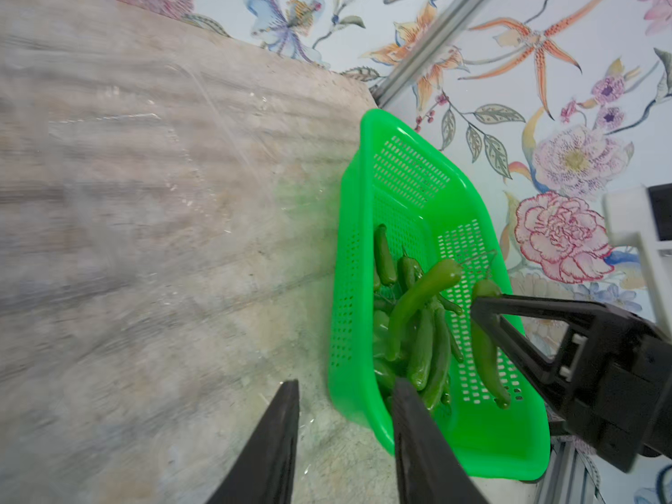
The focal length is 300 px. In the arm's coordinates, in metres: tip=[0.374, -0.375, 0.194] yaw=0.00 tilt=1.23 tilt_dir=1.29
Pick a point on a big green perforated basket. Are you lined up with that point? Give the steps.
Big green perforated basket: at (404, 189)
Where the gripper would land if it went straight down: (183, 441)
Offset right in the picture ≈ 0.226 m
Offset up in the picture ≈ 0.329 m
Picture right, in the arm's axes = (cos(yaw), sin(yaw)) = (cos(0.00), sin(0.00)) = (1.000, 0.000)
Picture up, in the arm's axes = (-sin(yaw), cos(yaw)) = (0.000, 1.000)
Move = offset right × picture right + offset up × picture up = 0.226 × (1.000, 0.000) + 0.329 × (0.000, 1.000) = (0.226, 0.329) m
Goal = tip + move = (0.374, -0.375) + (0.226, 0.329) = (0.600, -0.046) m
Length of the move = √(0.226² + 0.329²) = 0.399 m
Lined up (within 0.02 m)? 0.399 ≥ 0.02, so no
